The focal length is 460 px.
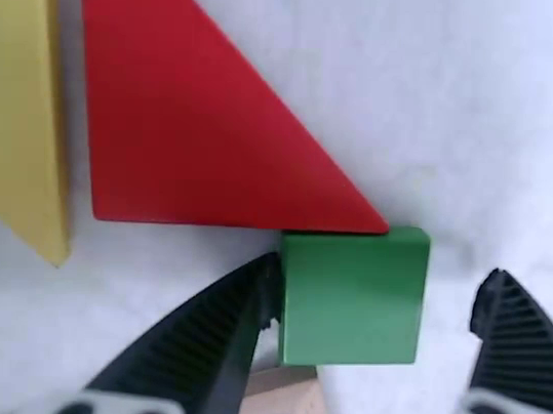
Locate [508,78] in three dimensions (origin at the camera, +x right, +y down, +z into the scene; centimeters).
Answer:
(5.6, -3.1, 10.9)

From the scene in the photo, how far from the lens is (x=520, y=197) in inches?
4.73

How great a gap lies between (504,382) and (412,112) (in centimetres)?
6.2

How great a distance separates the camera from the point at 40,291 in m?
0.121

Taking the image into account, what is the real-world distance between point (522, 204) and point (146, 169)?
9.7 cm

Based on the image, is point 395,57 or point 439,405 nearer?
point 395,57

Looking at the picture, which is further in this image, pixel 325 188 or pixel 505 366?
pixel 325 188

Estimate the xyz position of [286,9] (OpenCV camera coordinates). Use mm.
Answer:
(2, -44, 102)

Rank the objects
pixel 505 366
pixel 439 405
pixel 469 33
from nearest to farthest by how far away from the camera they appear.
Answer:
pixel 505 366 → pixel 469 33 → pixel 439 405

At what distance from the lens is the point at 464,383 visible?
0.140 metres

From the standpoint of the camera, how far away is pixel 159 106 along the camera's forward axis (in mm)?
105

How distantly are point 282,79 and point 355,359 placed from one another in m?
0.074

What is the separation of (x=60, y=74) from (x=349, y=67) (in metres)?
0.065

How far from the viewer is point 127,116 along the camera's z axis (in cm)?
10.6

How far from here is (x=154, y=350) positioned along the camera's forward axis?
9.5 centimetres

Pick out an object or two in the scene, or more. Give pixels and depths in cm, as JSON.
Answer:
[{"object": "yellow triangle", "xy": [14, 93], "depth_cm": 10.1}, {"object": "green square", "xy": [353, 298], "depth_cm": 11.7}, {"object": "red triangle", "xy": [178, 124], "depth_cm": 10.6}]

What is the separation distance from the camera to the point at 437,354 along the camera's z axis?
136 millimetres

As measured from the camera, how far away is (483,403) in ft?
0.245
